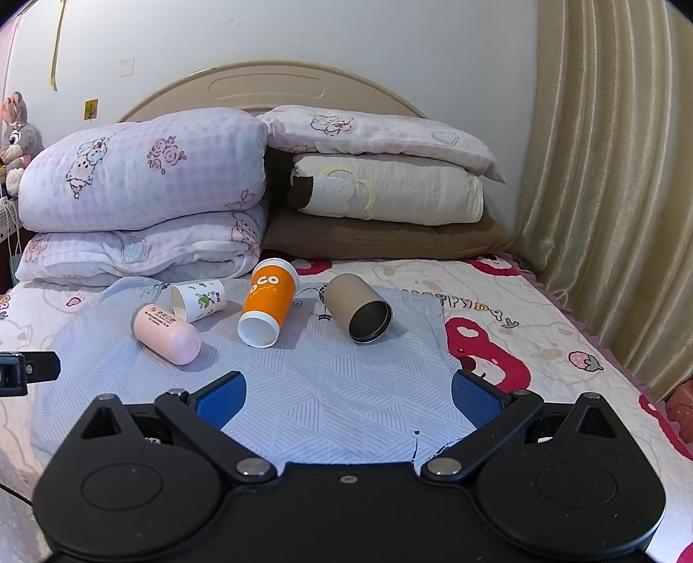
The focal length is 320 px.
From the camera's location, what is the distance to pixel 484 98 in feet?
3.483

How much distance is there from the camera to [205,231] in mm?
597

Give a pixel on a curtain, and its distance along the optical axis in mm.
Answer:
(607, 173), 752 mm

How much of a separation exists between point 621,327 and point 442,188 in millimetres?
647

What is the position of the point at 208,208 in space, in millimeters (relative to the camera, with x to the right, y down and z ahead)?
(-290, -189, 602)

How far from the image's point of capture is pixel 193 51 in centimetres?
82.1

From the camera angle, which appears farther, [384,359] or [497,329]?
[497,329]

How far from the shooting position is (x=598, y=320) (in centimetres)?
77.8

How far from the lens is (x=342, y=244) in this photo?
76.5 cm

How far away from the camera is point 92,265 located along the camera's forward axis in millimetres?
540

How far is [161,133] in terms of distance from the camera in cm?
50.2

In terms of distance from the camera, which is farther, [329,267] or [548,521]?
[329,267]

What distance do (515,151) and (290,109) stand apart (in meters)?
1.016

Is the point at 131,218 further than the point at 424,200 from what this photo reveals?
No

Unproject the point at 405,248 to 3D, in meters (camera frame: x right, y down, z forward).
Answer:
(0.143, -0.131, 0.798)

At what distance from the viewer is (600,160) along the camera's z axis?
766 millimetres

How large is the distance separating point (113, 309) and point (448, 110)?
128.8 centimetres

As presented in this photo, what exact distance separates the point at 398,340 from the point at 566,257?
3.021 feet
